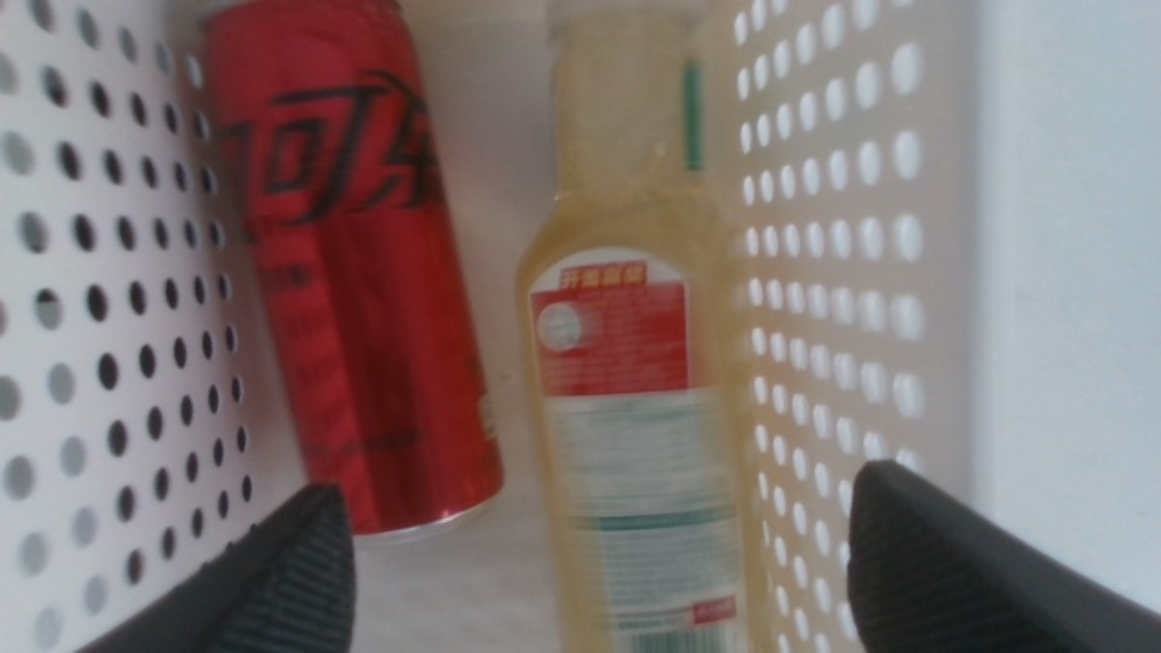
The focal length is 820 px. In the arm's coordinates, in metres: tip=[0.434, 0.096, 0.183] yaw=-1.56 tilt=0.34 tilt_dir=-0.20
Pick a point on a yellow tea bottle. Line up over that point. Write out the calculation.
Yellow tea bottle: pixel (634, 363)
Going straight down, the gripper lands at: (575, 439)
Offset right in the picture ≈ 0.015 m
Offset up in the picture ≈ 0.019 m
Picture right, in the arm's axes = (cos(yaw), sin(yaw)) = (cos(-1.56), sin(-1.56)) = (0.011, -1.000)
Picture up, in the arm's axes = (-sin(yaw), cos(yaw)) = (1.000, 0.011)
Move = offset right * picture right + offset up * picture up = 0.015 * (0.011, -1.000) + 0.019 * (1.000, 0.011) = (0.019, -0.015) m
New position = tip + move = (0.434, 0.096) + (0.019, -0.015) = (0.453, 0.081) m
Distance to move = sqrt(0.019^2 + (-0.015)^2) = 0.024 m
Lined up before moving (within 0.02 m)? 0.024 >= 0.02, so no
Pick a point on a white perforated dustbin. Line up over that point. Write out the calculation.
White perforated dustbin: pixel (835, 254)
Going straight down, the gripper lands at: (575, 439)
Offset right in the picture ≈ 0.063 m
Offset up in the picture ≈ 0.043 m
Picture right, in the arm's axes = (cos(yaw), sin(yaw)) = (cos(-1.56), sin(-1.56)) = (0.011, -1.000)
Picture up, in the arm's axes = (-sin(yaw), cos(yaw)) = (1.000, 0.011)
Move = offset right * picture right + offset up * picture up = 0.063 * (0.011, -1.000) + 0.043 * (1.000, 0.011) = (0.044, -0.063) m
New position = tip + move = (0.434, 0.096) + (0.044, -0.063) = (0.478, 0.033) m
Distance to move = sqrt(0.044^2 + (-0.063)^2) = 0.077 m
Lined up before moving (within 0.02 m)? 0.077 >= 0.02, so no
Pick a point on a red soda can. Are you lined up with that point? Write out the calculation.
Red soda can: pixel (345, 272)
Going straight down, the gripper lands at: (575, 439)
Offset right in the picture ≈ -0.059 m
Offset up in the picture ≈ 0.044 m
Picture right, in the arm's axes = (cos(yaw), sin(yaw)) = (cos(-1.56), sin(-1.56)) = (0.011, -1.000)
Picture up, in the arm's axes = (-sin(yaw), cos(yaw)) = (1.000, 0.011)
Move = offset right * picture right + offset up * picture up = -0.059 * (0.011, -1.000) + 0.044 * (1.000, 0.011) = (0.043, 0.059) m
New position = tip + move = (0.434, 0.096) + (0.043, 0.059) = (0.477, 0.155) m
Distance to move = sqrt(0.043^2 + 0.059^2) = 0.073 m
Lined up (within 0.02 m)? 0.073 >= 0.02, so no
